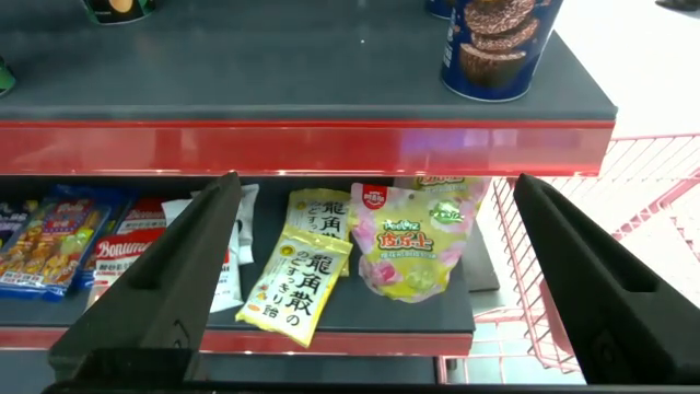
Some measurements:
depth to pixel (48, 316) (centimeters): 59.8
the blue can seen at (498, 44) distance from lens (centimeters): 21.8
